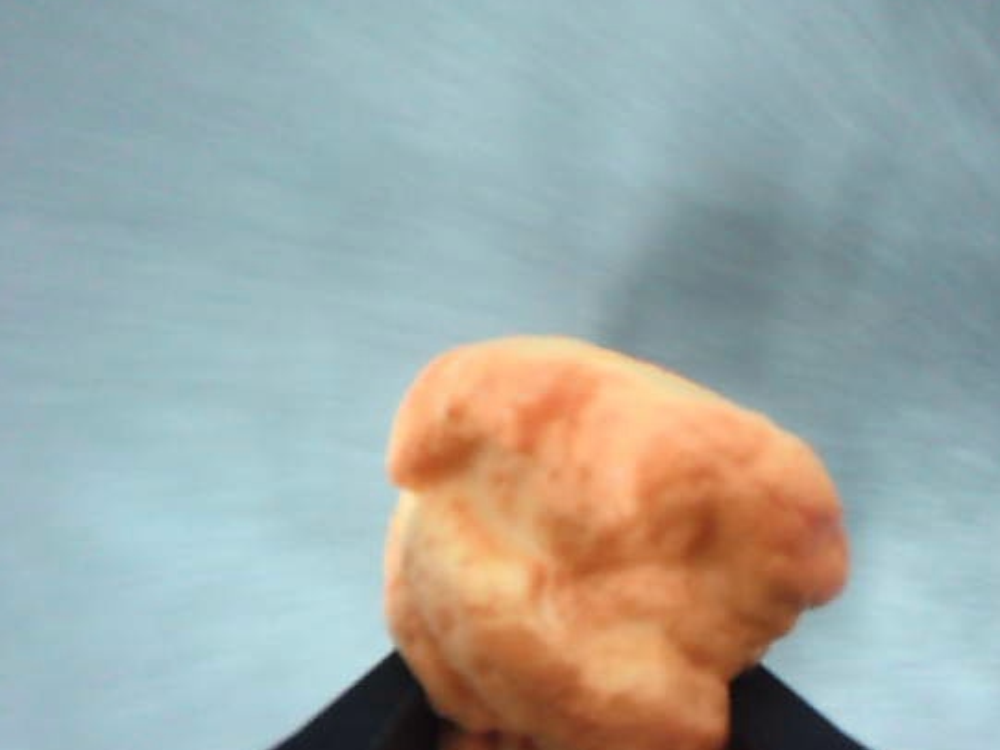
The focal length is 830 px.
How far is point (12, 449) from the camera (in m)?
0.20
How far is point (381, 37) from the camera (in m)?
0.17
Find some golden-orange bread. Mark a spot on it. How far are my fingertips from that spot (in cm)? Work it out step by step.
Where the fingertips would meet: pixel (568, 635), depth ≈ 12.3 cm
Golden-orange bread: pixel (603, 569), depth ≈ 7.9 cm
Ahead = object depth - fingertip depth = 7.9 - 12.3 = -4.4 cm
Right of the fingertips ≈ 0.3 cm
Down from the fingertips ≈ -1.7 cm
Straight-line distance = √(ahead² + right² + down²) = √((-4.4)² + 0.3² + (-1.7)²) = 4.7 cm
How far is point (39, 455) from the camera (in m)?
0.20
